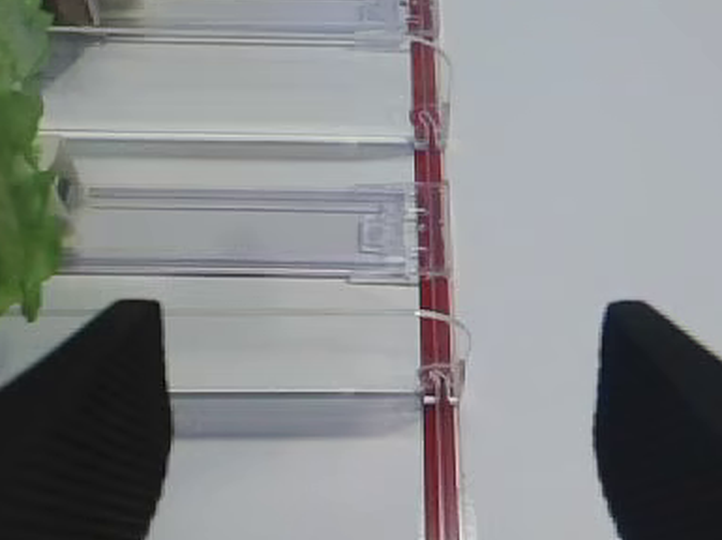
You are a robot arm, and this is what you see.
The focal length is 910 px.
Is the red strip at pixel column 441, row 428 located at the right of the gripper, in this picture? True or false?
true
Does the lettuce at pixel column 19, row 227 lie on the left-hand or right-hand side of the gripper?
left
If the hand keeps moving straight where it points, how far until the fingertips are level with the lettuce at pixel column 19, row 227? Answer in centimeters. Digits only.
12.0
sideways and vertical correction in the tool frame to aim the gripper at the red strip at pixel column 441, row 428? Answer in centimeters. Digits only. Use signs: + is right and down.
[1.8, 12.1]
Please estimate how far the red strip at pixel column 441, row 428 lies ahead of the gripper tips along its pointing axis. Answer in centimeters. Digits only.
13.6
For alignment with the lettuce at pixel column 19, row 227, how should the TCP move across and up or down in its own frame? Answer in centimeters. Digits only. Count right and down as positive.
[-9.9, 4.1]
